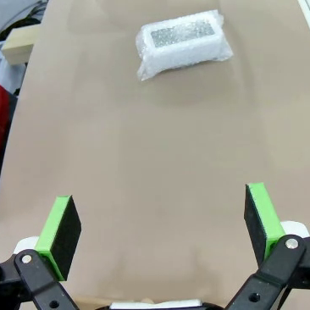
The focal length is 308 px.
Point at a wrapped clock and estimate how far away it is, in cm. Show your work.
Location: (182, 43)
Edges: (173, 19), (185, 66)
Span in the image = √((185 − 173)² + (66 − 19)²) = 49 px
Actual span ≈ 9.0 cm
Distance = focal length × actual span ÷ span in the image = 308 × 9.0 ÷ 49 = 56.6 cm
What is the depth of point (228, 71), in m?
0.55
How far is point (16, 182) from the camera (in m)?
0.48
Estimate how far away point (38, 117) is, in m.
0.54
